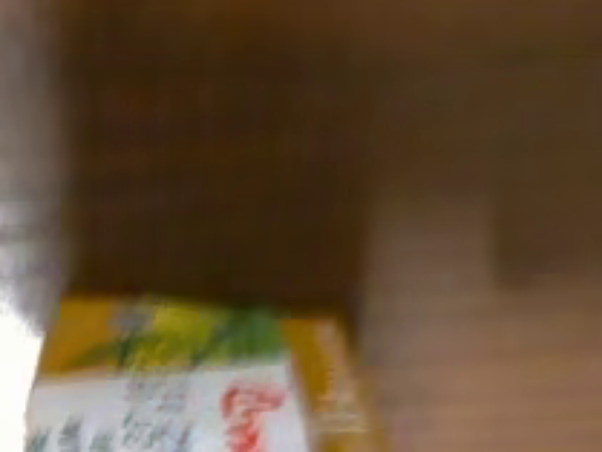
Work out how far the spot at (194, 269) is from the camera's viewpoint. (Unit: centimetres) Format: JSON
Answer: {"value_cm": 11.8}
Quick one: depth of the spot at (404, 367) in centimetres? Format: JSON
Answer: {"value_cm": 12.6}
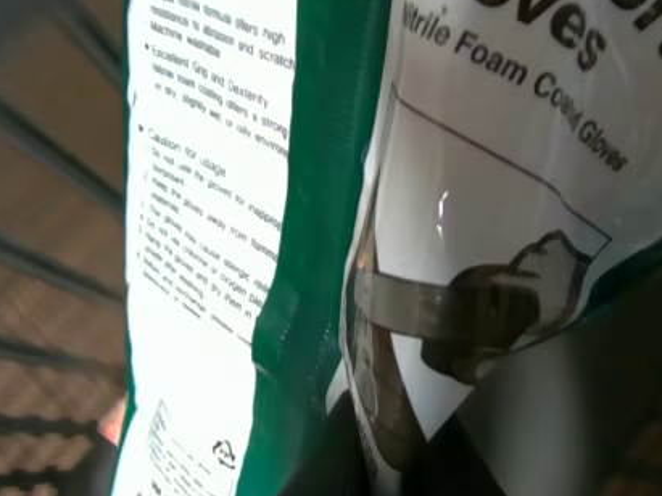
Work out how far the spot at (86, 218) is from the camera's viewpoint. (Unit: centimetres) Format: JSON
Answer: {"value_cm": 21.7}
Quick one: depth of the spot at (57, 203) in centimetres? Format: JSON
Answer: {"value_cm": 20.4}
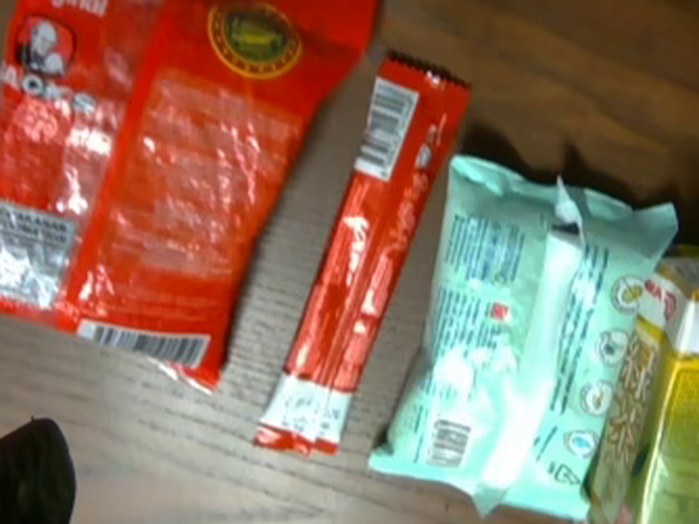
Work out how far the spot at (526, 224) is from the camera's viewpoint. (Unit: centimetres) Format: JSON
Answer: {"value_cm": 22.6}
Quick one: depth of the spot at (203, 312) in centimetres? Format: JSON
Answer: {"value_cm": 23.8}
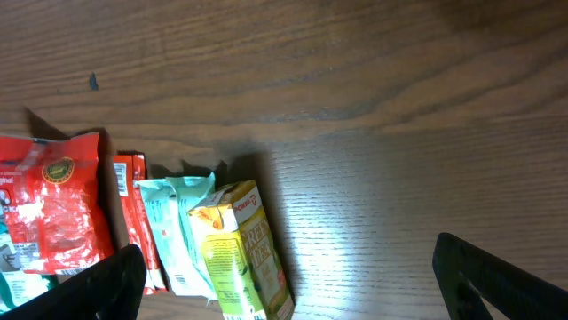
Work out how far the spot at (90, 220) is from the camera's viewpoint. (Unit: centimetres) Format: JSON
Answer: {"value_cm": 28.4}
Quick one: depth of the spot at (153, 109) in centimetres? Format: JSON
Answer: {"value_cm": 26.6}
